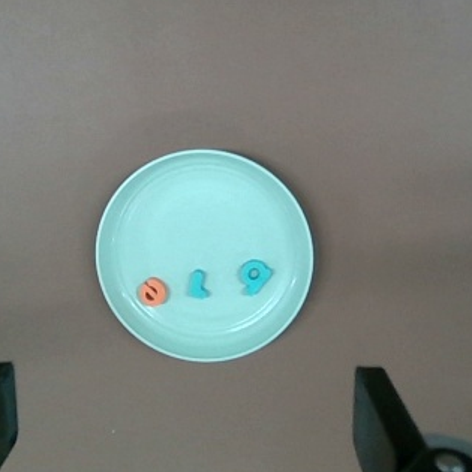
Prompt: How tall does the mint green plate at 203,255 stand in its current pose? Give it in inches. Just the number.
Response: 0.7

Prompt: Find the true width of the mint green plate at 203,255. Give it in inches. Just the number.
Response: 7.8

